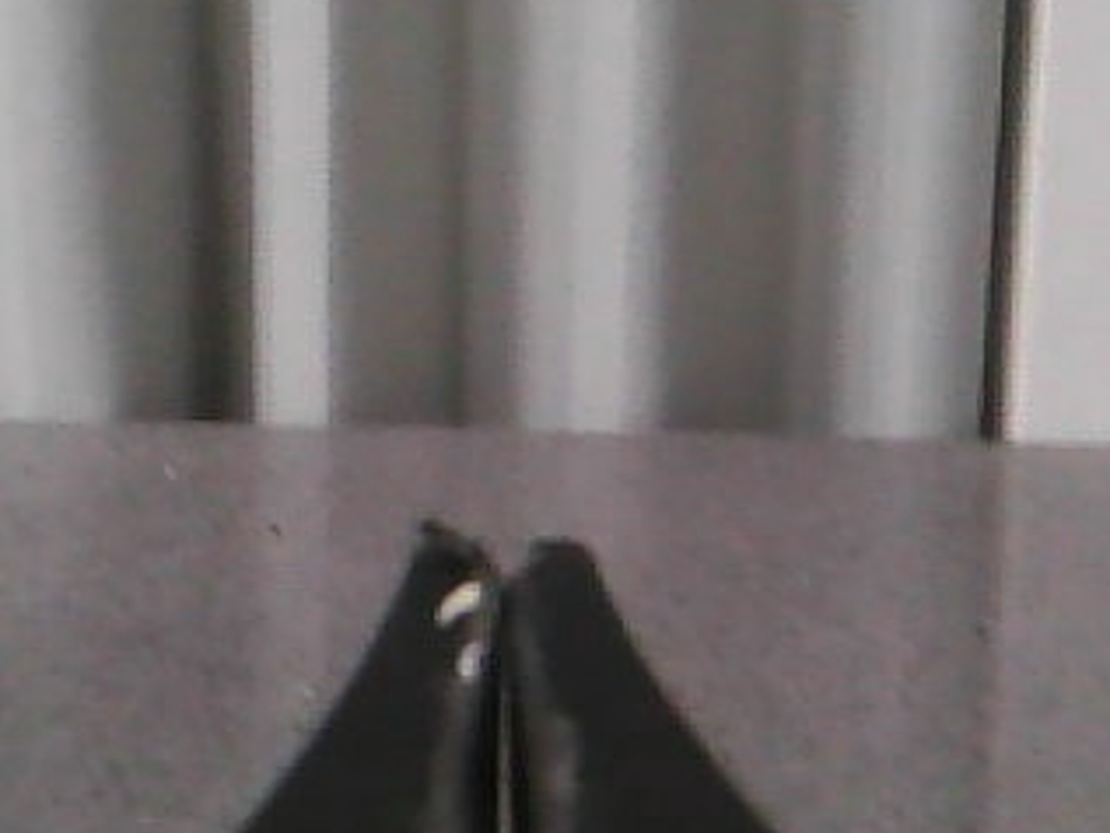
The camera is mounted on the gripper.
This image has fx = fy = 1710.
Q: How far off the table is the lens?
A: 19.6 cm.
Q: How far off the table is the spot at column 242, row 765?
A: 0.0 cm.
